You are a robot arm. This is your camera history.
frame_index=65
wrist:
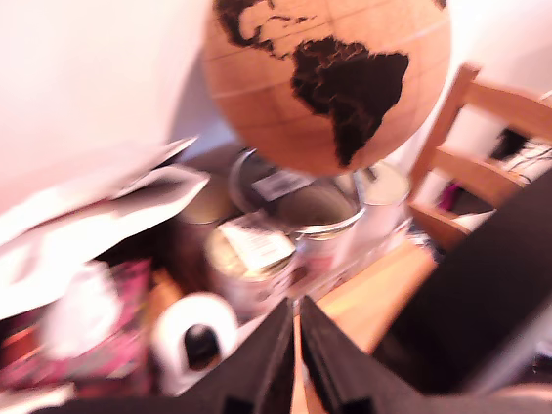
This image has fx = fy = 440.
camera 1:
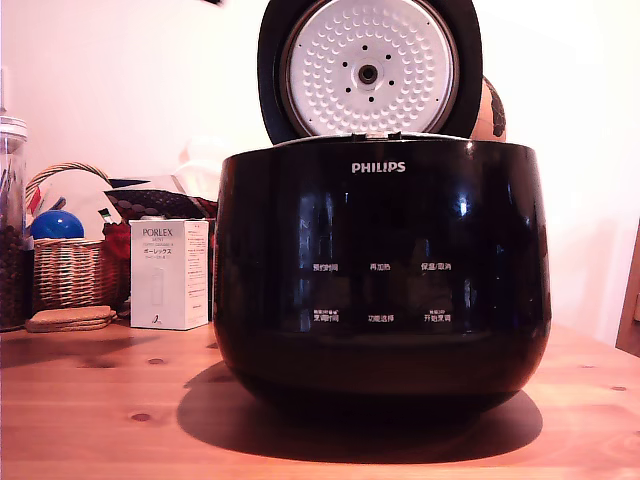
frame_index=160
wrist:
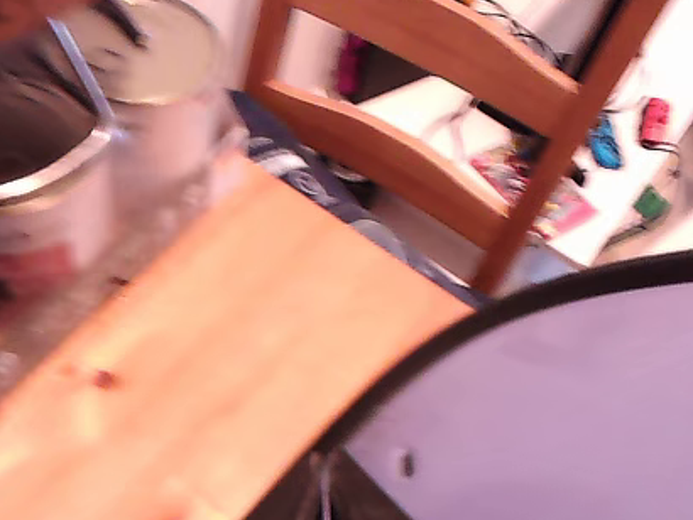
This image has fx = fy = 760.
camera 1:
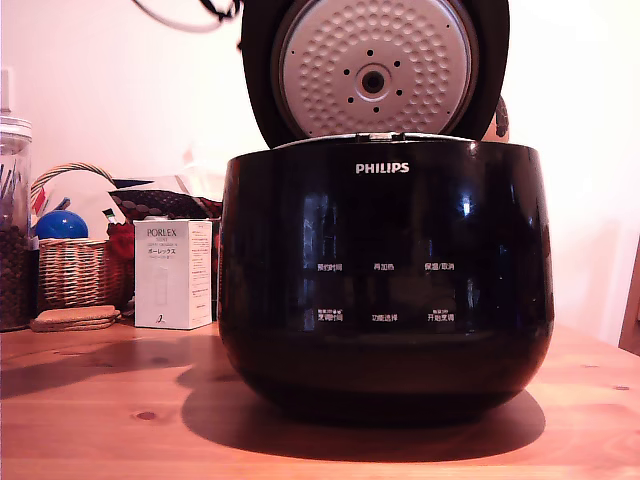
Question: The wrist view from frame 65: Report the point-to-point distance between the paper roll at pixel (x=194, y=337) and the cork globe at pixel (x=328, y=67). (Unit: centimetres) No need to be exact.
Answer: 28cm or so.

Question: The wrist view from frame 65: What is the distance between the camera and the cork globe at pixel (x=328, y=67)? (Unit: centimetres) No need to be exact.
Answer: The cork globe at pixel (x=328, y=67) sits about 36cm away.

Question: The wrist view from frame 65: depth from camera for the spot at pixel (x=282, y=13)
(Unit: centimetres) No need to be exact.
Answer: Around 35cm.

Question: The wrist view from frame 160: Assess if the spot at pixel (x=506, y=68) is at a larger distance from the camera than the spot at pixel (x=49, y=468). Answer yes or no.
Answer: Yes

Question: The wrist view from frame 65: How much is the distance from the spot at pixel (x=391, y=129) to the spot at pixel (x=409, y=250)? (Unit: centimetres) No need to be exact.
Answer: 33cm

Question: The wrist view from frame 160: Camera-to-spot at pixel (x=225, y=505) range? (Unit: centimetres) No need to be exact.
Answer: Approximately 43cm.

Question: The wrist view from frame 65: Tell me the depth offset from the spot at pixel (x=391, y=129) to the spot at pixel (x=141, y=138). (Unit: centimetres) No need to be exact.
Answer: 16cm behind.

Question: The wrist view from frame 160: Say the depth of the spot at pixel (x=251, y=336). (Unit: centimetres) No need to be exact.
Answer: Roughly 51cm from the viewpoint.

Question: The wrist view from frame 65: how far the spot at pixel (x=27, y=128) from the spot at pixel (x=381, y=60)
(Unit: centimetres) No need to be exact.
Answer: Roughly 39cm.

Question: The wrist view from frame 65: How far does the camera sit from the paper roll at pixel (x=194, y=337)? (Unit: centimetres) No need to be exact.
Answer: The paper roll at pixel (x=194, y=337) sits about 44cm away.

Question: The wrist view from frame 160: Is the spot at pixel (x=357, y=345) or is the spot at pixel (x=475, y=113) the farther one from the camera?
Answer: I'd go with the spot at pixel (x=475, y=113).

